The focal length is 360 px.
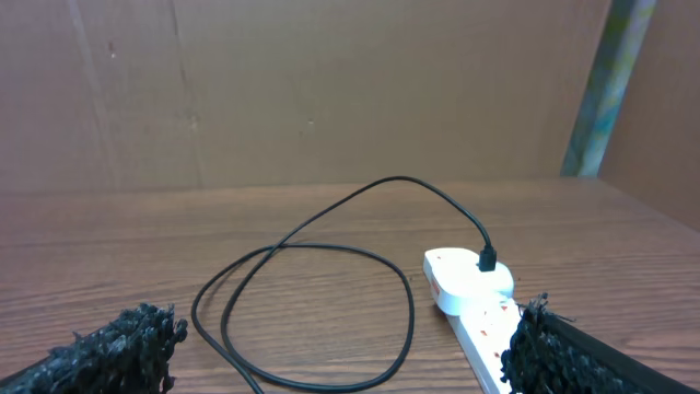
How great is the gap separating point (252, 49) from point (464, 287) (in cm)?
45.5

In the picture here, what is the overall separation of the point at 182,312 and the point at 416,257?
0.266 metres

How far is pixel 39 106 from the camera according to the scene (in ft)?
1.788

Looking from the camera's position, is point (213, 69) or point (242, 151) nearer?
point (213, 69)

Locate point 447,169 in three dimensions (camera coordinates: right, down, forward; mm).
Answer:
(185, -48, 652)

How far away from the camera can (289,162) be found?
62.0 cm

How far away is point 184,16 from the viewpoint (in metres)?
0.514

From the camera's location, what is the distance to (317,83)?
1.873 feet

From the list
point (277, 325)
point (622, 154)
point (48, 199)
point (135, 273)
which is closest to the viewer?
point (277, 325)

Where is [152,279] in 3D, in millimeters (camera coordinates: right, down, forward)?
(-219, 95, 398)

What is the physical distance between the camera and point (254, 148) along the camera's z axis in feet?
1.984

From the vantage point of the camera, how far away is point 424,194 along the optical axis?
60.1cm

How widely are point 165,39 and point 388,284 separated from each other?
474 millimetres

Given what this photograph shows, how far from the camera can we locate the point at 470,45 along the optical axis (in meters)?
0.567

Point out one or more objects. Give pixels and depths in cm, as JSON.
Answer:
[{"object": "socket", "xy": [471, 303], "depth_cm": 30.6}]

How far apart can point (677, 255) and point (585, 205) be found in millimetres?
143

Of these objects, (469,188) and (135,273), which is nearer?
(135,273)

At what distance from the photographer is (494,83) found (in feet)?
1.955
